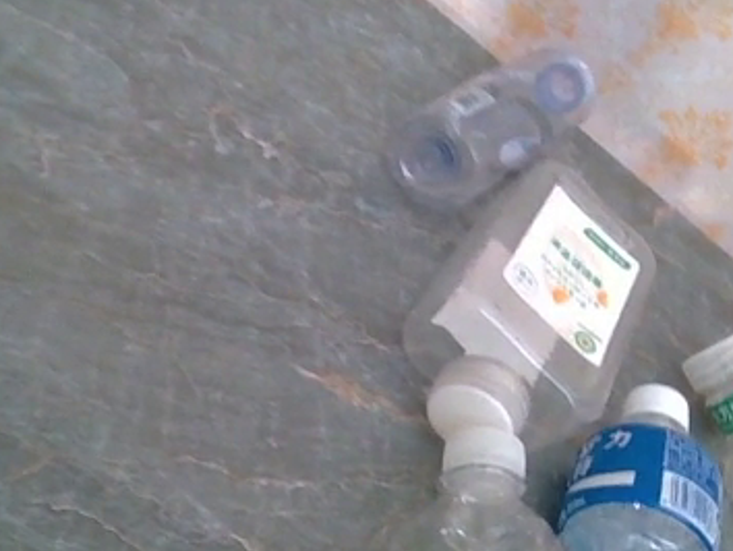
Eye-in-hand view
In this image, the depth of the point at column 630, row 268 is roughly 416 millimetres.
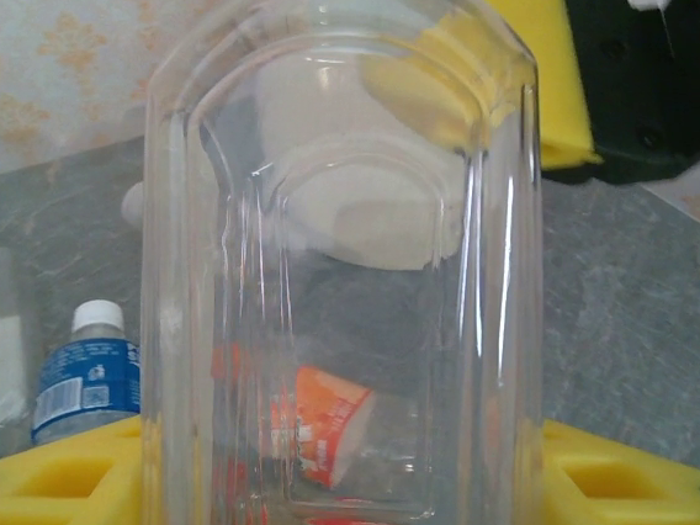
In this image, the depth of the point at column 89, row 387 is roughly 256 millimetres.
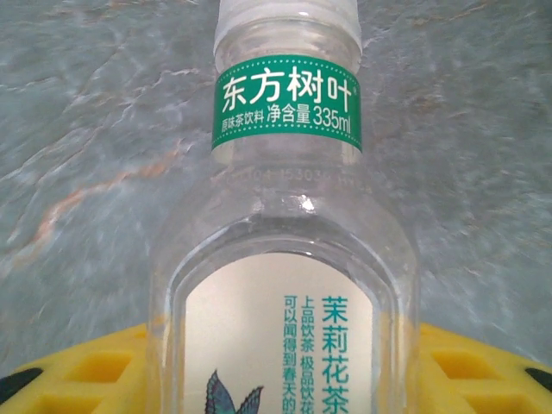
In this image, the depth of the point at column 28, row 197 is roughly 167 millimetres.
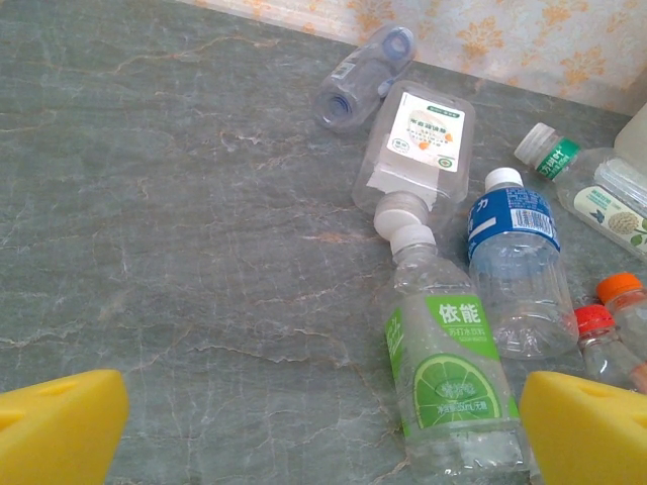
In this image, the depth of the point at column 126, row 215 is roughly 297 millimetres.
